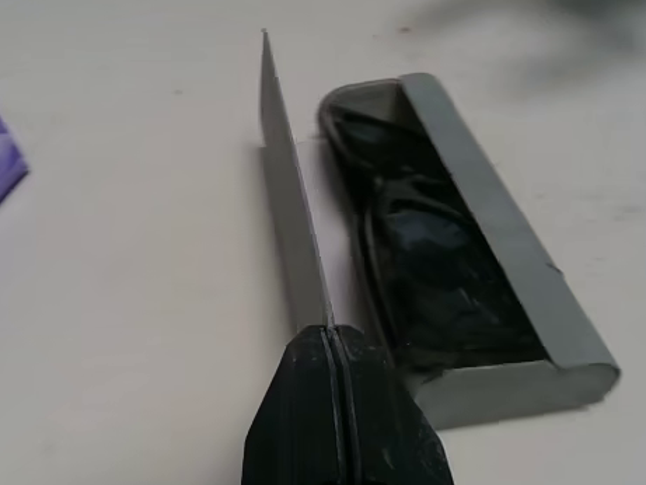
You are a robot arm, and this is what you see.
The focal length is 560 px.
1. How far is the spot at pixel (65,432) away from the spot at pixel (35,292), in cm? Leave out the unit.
6.7
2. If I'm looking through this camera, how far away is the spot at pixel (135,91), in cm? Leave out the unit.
30.7
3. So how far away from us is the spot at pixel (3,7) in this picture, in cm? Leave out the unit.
40.9
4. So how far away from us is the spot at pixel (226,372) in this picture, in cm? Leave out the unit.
17.7
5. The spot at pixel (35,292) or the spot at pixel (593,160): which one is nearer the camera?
spot at pixel (35,292)
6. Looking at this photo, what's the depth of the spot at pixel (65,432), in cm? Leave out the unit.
16.4
